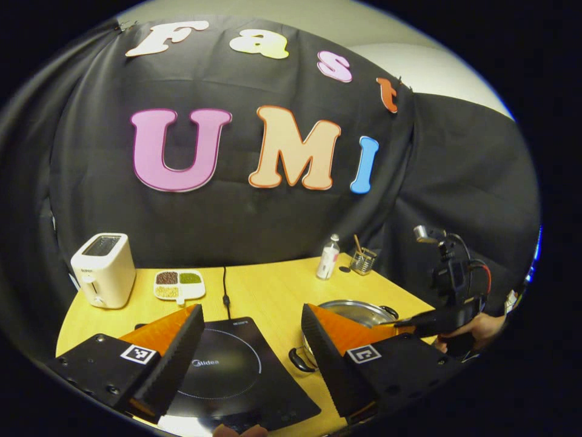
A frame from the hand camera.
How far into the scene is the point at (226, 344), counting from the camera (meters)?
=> 0.282
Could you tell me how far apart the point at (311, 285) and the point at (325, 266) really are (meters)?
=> 0.091
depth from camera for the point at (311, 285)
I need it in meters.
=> 0.631
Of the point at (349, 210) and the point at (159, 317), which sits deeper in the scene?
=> point at (349, 210)
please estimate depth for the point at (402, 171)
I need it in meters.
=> 0.948
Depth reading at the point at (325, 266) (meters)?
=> 0.659
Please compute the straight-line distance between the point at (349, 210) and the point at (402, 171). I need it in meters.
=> 0.473
